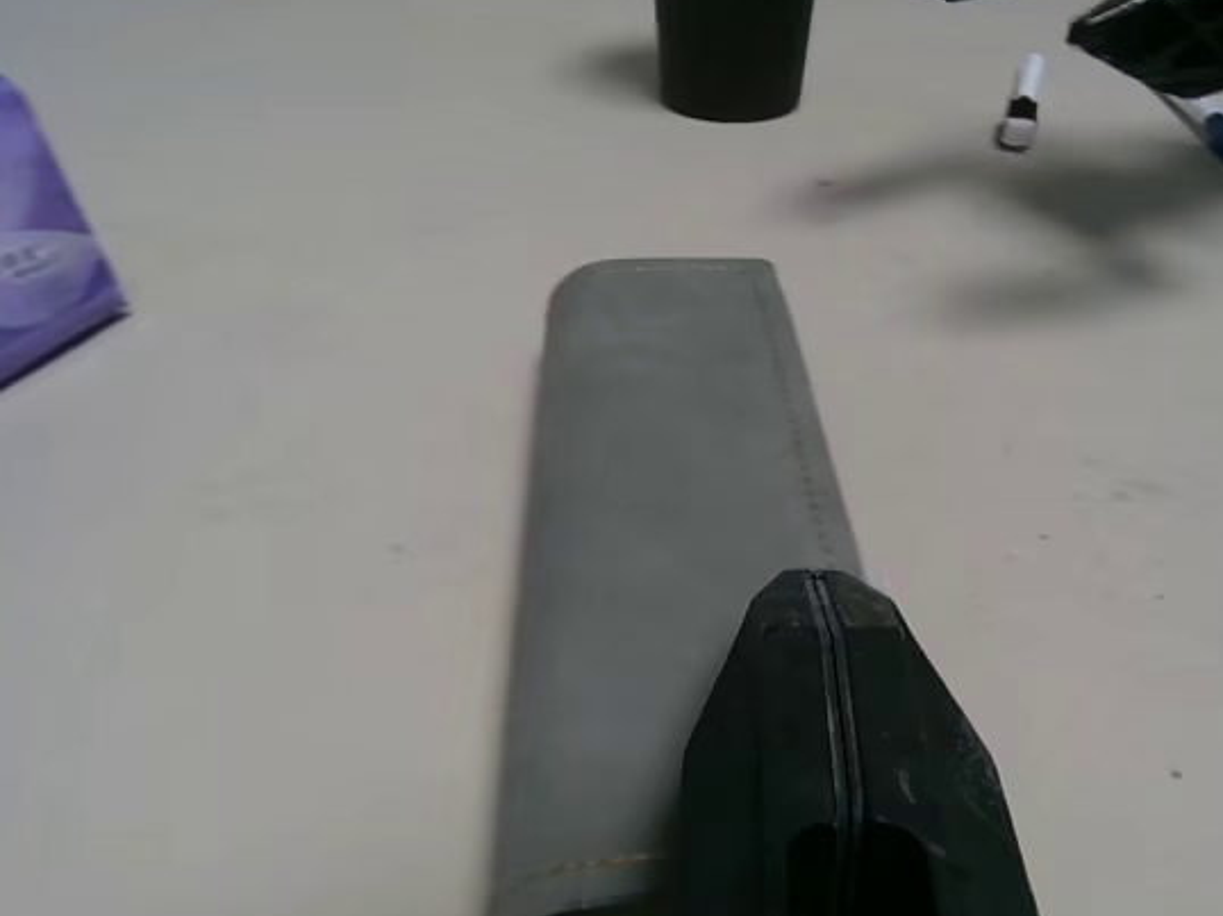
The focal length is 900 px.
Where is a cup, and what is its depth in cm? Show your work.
Pixel: (733, 30)
Endpoints: (658, 36), (808, 36)
Size in the image = 808 − 658 = 150 px
True size ≈ 5.8 cm
Depth = focal length × true size / size in the image = 900 × 5.8 / 150 = 34.8 cm
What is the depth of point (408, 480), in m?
0.19
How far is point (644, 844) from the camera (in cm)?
10.3
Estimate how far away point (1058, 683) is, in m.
0.16
